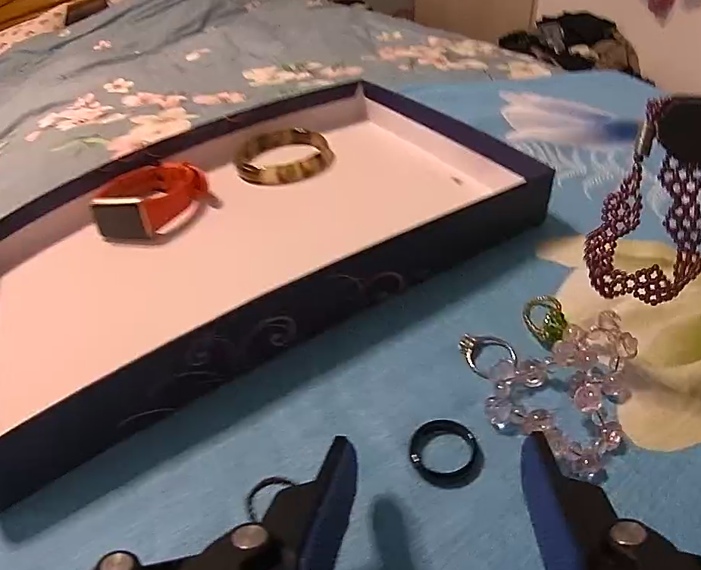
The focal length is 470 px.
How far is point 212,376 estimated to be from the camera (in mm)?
157

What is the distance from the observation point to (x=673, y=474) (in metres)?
0.119

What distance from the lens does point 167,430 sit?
15.3 cm

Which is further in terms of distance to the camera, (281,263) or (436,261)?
(281,263)

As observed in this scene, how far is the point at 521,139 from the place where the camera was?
12.03 inches

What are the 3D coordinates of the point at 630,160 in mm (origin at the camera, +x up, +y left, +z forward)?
(96, -197, 285)

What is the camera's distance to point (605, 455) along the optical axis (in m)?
0.129

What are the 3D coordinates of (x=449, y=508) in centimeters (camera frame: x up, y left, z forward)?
(-6.6, -2.8, 12.4)

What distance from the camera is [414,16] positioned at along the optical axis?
2399mm

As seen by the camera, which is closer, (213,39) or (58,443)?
(58,443)

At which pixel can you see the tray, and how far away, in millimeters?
(252,324), 155 millimeters

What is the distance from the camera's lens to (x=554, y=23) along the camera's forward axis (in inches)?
55.71

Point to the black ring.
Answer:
(445,453)

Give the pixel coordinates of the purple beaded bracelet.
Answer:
(649, 233)

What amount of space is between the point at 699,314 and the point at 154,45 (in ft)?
4.936

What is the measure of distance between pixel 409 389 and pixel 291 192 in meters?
0.148

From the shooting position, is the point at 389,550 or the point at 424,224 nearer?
the point at 389,550

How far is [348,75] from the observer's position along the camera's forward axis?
28.33 inches

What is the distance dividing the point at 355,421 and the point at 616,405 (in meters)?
0.094

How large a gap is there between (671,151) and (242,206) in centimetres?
21.3
